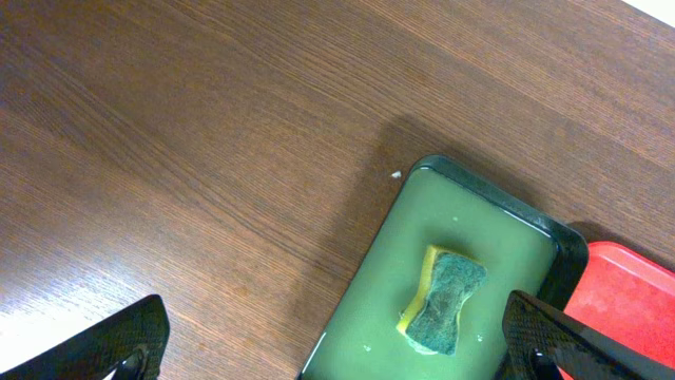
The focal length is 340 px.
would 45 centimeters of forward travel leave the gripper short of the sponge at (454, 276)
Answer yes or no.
no

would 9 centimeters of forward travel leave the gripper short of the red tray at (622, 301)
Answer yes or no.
yes

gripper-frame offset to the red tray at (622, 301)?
29.7 centimeters to the right / 18.7 centimeters down / 19.6 centimeters forward

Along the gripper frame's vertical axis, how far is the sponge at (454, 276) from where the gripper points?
14.6 centimeters down

